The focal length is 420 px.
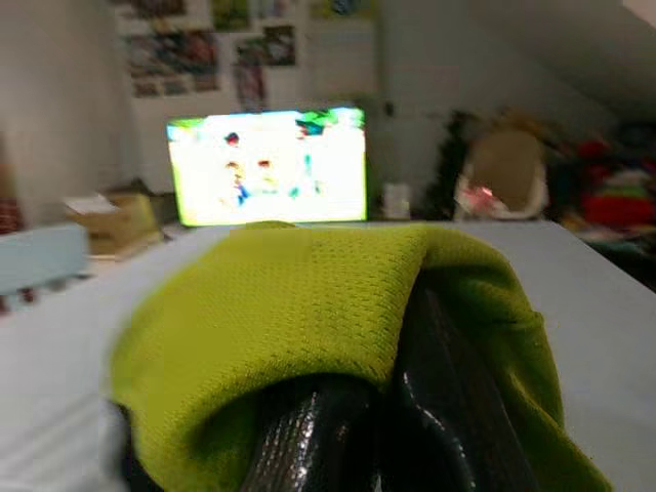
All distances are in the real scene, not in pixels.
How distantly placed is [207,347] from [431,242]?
0.046 m

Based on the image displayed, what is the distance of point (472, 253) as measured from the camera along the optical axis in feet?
0.299

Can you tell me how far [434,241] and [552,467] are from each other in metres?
0.060

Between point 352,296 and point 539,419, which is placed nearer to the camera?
point 352,296

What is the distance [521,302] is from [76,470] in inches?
12.02

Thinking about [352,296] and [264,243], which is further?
[264,243]

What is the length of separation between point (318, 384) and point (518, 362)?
0.066 m

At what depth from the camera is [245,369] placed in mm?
61

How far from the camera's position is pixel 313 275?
0.072 metres

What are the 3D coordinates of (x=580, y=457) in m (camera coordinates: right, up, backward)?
(0.059, -0.052, -0.098)

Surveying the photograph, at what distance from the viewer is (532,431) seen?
0.095 metres

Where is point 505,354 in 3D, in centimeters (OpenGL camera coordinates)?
(4.2, -2.8, -10.0)

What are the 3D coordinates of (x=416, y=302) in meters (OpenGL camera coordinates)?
(0.015, -0.011, -0.071)

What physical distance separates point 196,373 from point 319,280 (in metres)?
0.025

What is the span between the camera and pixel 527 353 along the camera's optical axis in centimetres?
10.1

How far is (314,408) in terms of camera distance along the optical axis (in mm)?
56

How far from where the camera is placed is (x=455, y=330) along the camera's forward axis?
0.217ft

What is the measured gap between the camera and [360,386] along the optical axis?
0.058 meters

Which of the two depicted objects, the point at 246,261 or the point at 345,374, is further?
the point at 246,261

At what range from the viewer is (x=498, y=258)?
3.78 inches
